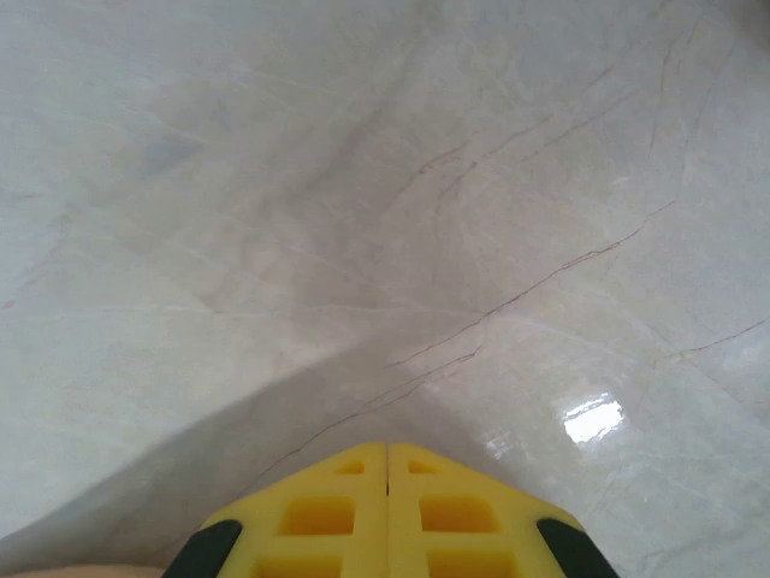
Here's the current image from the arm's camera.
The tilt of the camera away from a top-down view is 15°.
